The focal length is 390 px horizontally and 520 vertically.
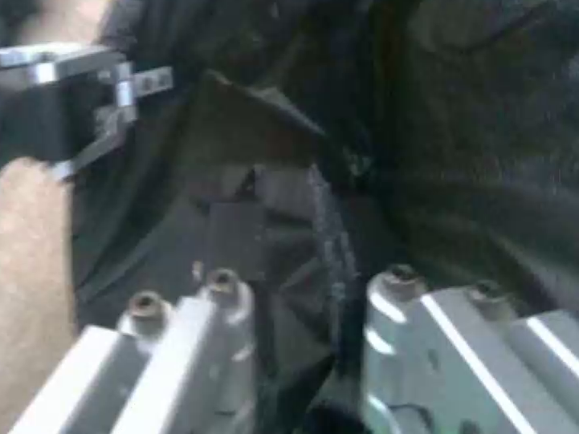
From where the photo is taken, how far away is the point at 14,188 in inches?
26.63

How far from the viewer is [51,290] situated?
1.949 feet

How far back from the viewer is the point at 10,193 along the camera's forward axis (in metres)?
0.674

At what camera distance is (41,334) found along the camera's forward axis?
572mm
